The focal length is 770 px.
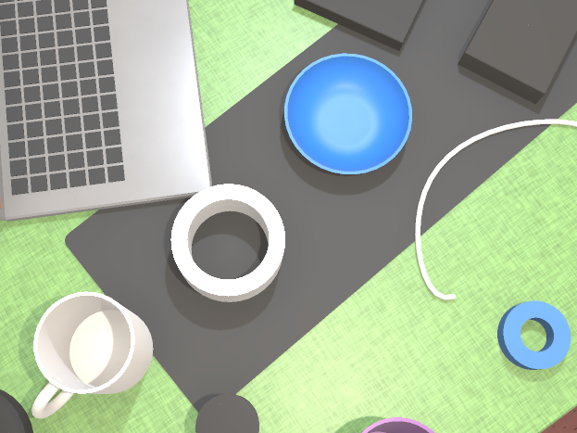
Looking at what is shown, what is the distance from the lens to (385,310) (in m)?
0.758

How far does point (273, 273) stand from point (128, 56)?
276 mm

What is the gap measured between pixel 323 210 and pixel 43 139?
289 millimetres

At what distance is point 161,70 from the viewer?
790 mm

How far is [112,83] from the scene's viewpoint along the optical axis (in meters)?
0.783

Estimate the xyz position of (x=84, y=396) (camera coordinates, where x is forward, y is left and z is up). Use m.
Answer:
(0.727, 0.193, -0.170)

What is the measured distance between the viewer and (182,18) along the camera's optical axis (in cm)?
80.4

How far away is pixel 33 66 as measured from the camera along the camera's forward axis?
2.573 feet

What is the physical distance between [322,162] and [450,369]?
0.771ft

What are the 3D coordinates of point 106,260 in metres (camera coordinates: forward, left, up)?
(0.756, 0.178, -0.043)

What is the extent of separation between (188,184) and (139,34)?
17.0cm

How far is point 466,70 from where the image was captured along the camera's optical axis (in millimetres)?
816

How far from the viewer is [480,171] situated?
2.597ft

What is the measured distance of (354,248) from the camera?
0.769 meters

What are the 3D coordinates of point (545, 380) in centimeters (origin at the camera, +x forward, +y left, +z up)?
(74.9, -24.6, -15.7)

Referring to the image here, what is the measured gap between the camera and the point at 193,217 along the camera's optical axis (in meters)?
0.720

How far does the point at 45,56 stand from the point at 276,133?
250mm
